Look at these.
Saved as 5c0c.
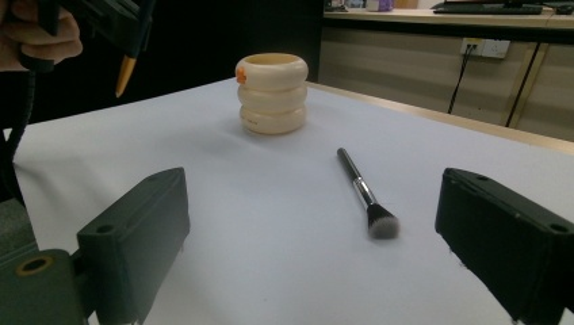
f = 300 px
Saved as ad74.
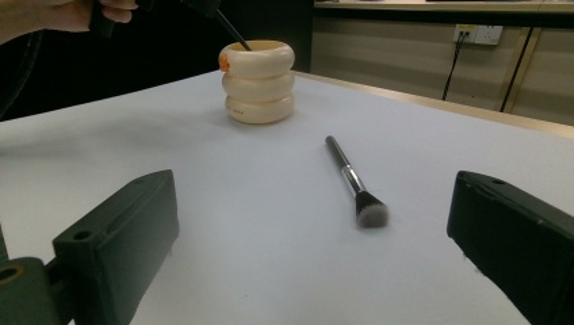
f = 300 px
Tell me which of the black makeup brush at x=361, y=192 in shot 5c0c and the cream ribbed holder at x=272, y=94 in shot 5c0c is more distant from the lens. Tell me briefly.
That would be the cream ribbed holder.
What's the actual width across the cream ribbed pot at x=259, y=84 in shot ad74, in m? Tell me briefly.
Approximately 0.098 metres.
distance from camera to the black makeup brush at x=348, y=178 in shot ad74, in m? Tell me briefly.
Estimated at 0.281 metres.
